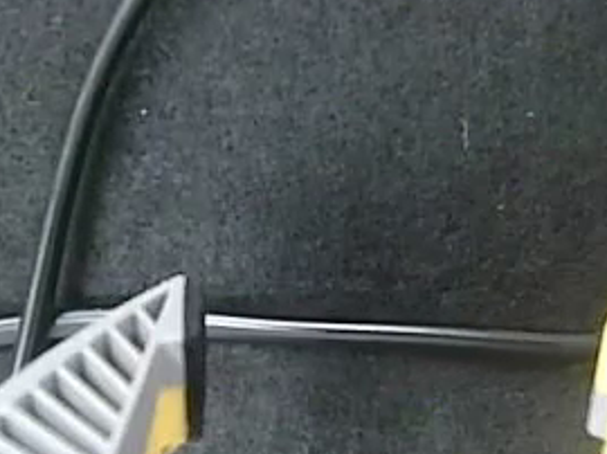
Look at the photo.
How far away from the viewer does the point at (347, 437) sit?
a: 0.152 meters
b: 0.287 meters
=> a
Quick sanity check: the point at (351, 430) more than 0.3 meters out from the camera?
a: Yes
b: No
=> b
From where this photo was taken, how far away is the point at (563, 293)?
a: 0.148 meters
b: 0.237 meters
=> a
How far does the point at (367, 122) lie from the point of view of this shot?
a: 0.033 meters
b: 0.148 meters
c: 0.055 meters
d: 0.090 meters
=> b
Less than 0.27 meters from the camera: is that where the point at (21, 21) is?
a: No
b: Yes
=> b
